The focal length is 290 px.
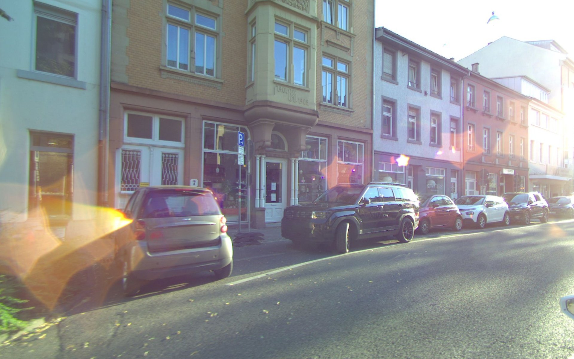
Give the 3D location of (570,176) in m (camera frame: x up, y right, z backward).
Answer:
(0.54, 29.77, -31.15)

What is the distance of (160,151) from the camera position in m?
10.1

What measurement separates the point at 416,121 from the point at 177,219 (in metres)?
17.1

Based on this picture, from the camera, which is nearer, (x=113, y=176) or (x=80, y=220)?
(x=80, y=220)

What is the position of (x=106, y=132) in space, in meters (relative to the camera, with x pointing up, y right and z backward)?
(1.41, -5.52, -8.89)

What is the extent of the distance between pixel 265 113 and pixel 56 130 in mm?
6232

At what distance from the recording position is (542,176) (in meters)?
28.6

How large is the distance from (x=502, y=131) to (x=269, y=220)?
2352 cm

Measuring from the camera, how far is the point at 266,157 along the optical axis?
12.1m

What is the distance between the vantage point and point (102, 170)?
877 centimetres

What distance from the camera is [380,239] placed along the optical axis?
9043 mm

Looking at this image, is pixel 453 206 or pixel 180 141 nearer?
pixel 180 141

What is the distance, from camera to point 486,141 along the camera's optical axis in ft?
76.4

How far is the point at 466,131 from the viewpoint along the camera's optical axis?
72.0 ft

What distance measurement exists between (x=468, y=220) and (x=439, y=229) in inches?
82.7

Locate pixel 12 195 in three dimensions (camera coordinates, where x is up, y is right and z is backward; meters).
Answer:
(-0.36, -7.28, -7.75)

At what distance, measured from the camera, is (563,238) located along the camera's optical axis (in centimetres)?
966

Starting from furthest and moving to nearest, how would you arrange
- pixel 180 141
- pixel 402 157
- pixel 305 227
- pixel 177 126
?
pixel 402 157 → pixel 177 126 → pixel 180 141 → pixel 305 227

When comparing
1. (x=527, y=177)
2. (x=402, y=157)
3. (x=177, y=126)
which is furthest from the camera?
(x=527, y=177)

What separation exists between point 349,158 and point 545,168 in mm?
22949

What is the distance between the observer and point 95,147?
28.7 feet

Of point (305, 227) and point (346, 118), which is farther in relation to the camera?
point (346, 118)

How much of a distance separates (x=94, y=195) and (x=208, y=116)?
4365mm
